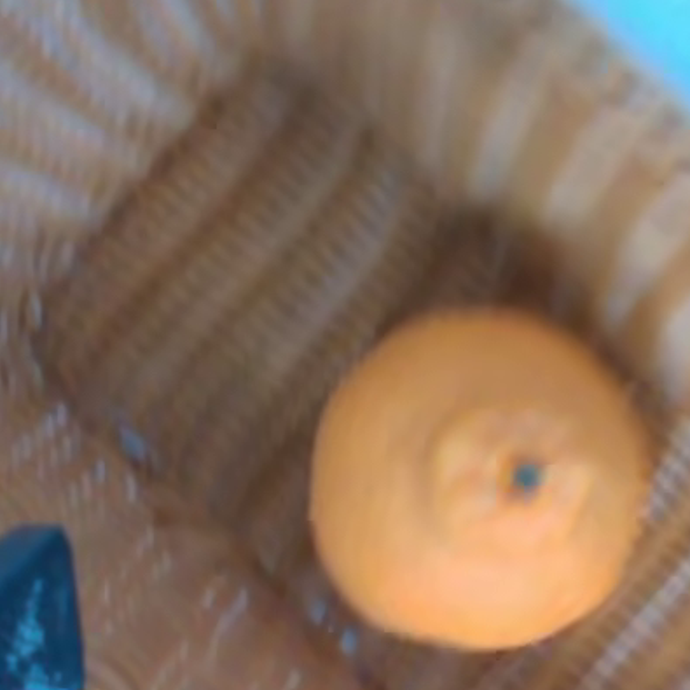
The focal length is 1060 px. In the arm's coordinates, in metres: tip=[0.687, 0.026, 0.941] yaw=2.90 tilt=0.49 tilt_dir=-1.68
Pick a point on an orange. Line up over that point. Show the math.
Orange: at (484, 474)
Spot straight below the gripper: (473, 501)
Offset right in the picture ~ 0.002 m
Offset up in the picture ~ 0.007 m
Picture right, in the arm's axes = (cos(yaw), sin(yaw)) = (cos(2.90), sin(2.90)) = (-0.971, 0.239)
Picture up, in the arm's axes = (-sin(yaw), cos(yaw)) = (-0.239, -0.971)
Move = offset right * picture right + offset up * picture up = 0.002 * (-0.971, 0.239) + 0.007 * (-0.239, -0.971) = (-0.004, -0.006) m
Goal = tip + move = (0.687, 0.026) + (-0.004, -0.006) = (0.683, 0.020) m
Length of the move = sqrt((-0.004)**2 + (-0.006)**2) = 0.007 m
Lined up already (within 0.02 m)? 0.007 < 0.02, so yes
